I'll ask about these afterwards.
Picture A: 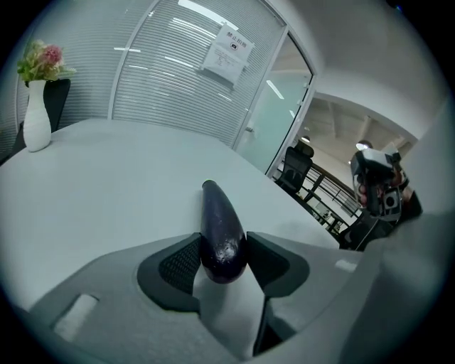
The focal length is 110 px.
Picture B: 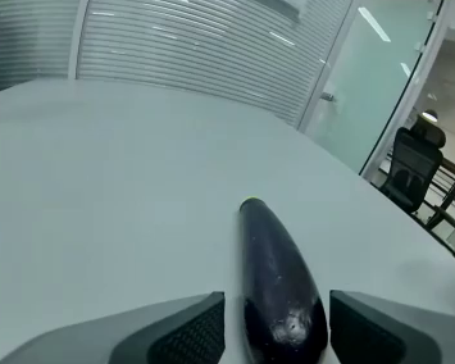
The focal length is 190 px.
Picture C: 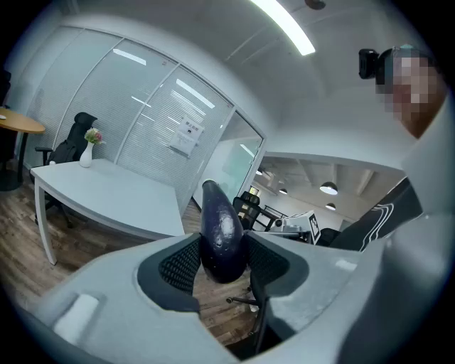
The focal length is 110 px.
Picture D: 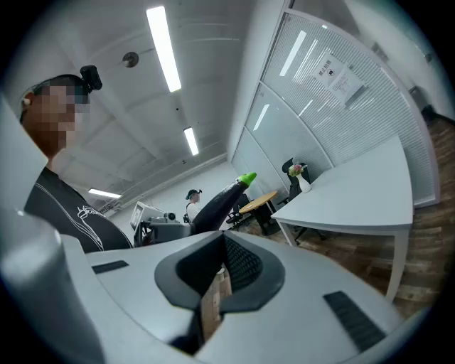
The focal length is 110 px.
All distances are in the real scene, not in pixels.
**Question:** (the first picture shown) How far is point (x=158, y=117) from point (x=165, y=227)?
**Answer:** approx. 83.6 centimetres

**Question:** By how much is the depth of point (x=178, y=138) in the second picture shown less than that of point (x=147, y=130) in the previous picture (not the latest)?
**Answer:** 74.8 centimetres

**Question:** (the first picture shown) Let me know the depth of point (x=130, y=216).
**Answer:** approx. 12.6 centimetres

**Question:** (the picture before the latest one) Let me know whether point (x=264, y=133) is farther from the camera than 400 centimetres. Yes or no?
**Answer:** no

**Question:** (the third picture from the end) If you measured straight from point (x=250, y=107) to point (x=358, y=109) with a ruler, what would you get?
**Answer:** approx. 129.9 centimetres

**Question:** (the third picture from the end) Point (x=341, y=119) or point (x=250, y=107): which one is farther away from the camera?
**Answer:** point (x=341, y=119)

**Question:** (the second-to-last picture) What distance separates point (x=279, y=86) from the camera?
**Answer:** approx. 200.5 centimetres

